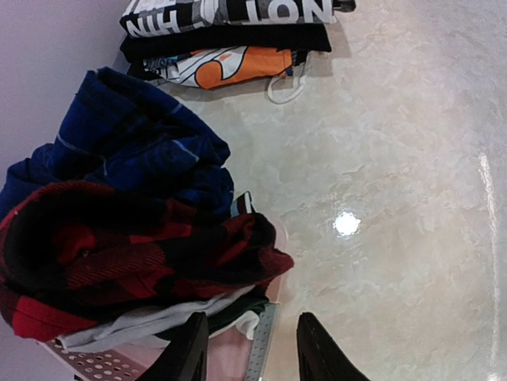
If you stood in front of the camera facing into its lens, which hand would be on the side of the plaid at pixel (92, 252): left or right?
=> right
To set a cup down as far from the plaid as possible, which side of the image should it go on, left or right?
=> right
